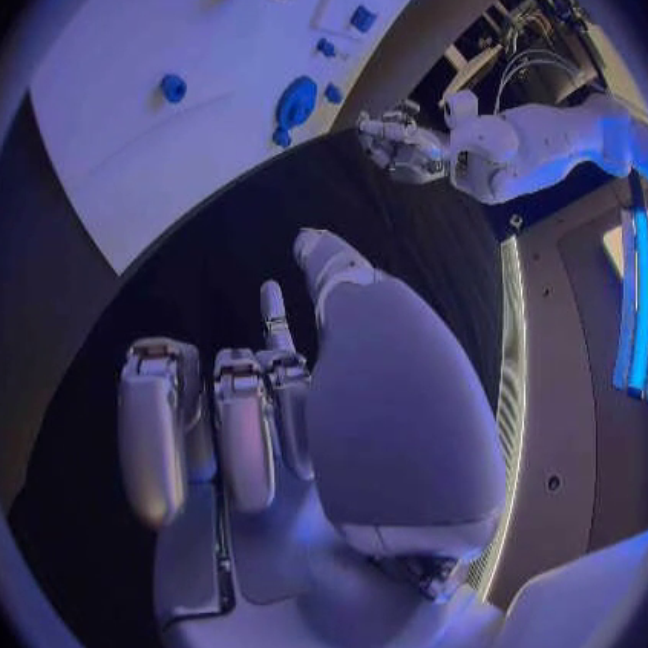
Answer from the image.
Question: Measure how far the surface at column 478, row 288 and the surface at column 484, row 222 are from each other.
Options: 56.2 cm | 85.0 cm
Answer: 85.0 cm

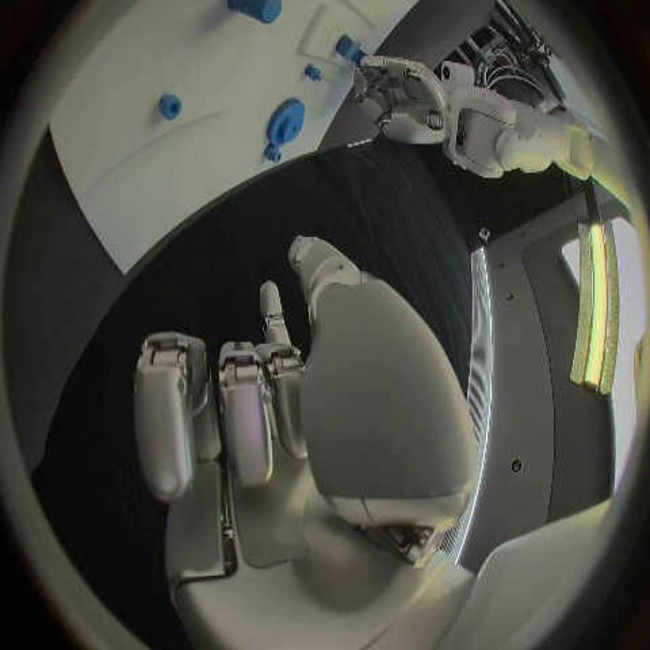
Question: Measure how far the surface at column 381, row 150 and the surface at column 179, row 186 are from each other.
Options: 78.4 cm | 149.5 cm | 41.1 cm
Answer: 149.5 cm

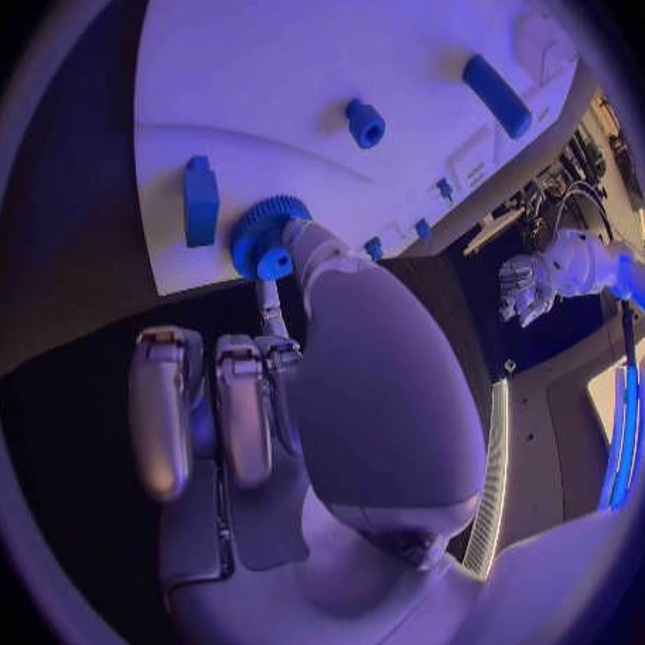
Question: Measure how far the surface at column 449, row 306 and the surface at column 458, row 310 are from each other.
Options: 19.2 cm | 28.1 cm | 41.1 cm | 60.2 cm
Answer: 28.1 cm

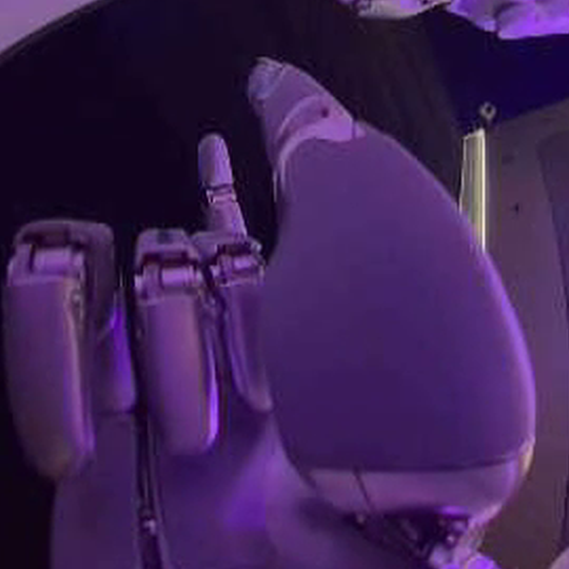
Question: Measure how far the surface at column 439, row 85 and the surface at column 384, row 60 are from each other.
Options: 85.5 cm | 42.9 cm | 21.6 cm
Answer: 85.5 cm

